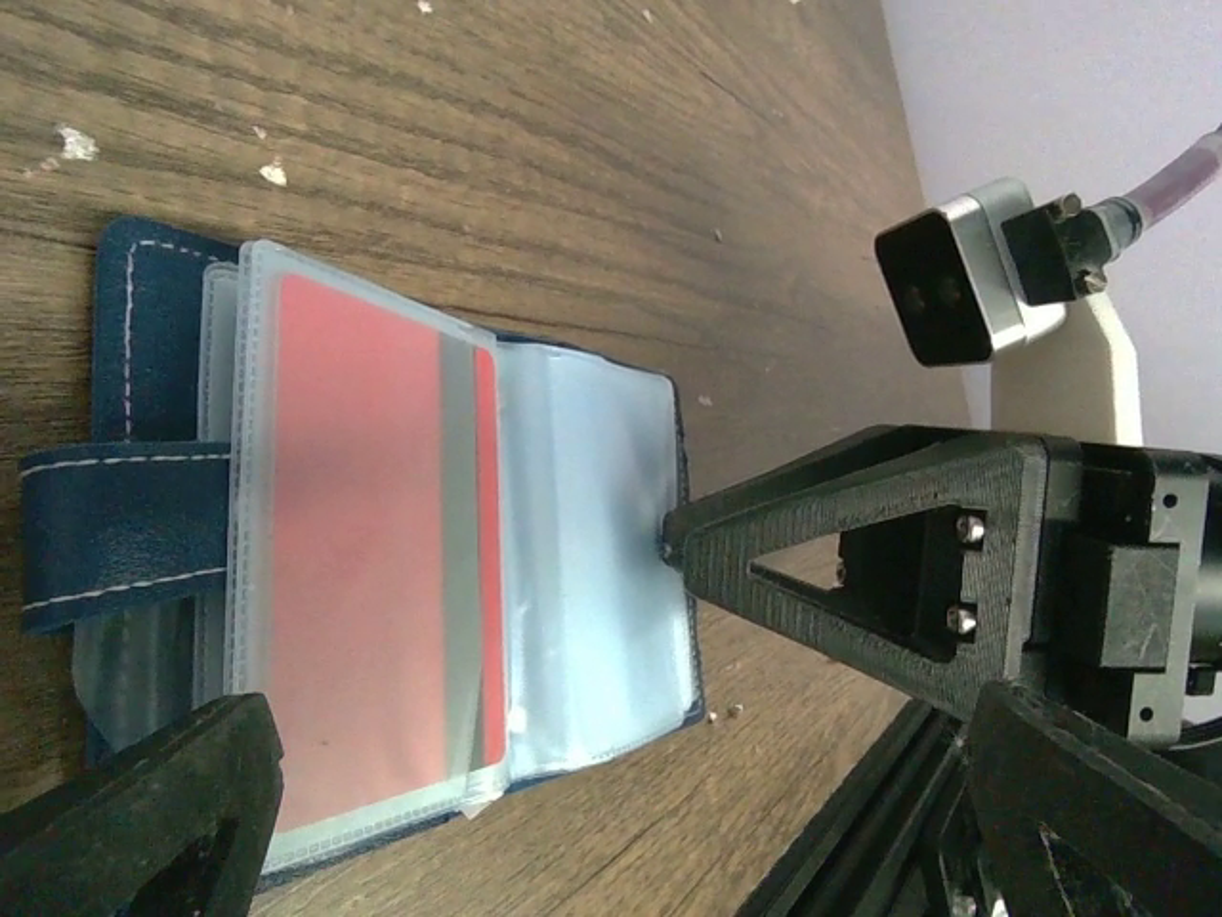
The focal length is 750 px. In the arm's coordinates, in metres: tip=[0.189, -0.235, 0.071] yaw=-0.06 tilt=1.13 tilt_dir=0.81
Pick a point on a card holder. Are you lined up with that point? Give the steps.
Card holder: at (461, 621)
Where the gripper would land if lowered vertically: (377, 734)
Gap right in the picture ≈ 0.017 m
Gap up in the picture ≈ 0.021 m
Picture right, in the arm's axes = (cos(yaw), sin(yaw)) = (cos(-0.06), sin(-0.06)) = (0.998, -0.060)
Picture up, in the arm's axes = (-sin(yaw), cos(yaw)) = (0.060, 0.998)
Move = gap right · picture right + gap up · picture up = 0.017 · (0.998, -0.060) + 0.021 · (0.060, 0.998) = (0.018, 0.020) m
Target = tip + move = (0.189, -0.235) + (0.018, 0.020) = (0.207, -0.215) m
Length of the move = √(0.018² + 0.020²) = 0.027 m
Lined up (within 0.02 m)? 0.027 ≥ 0.02, so no
